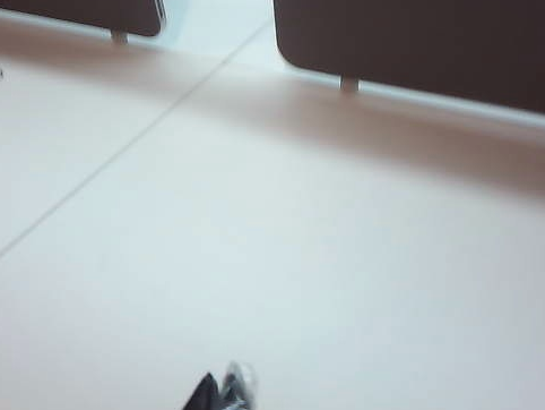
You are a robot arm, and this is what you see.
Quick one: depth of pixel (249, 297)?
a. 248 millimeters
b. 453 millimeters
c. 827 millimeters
b
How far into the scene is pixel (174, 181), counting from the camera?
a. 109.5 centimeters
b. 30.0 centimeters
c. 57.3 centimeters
c
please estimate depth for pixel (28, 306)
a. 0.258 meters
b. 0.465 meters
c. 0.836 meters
b
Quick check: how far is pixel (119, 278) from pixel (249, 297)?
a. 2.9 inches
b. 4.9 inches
b
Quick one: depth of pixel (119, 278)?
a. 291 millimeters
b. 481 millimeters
b
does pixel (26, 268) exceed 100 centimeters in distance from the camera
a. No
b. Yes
a
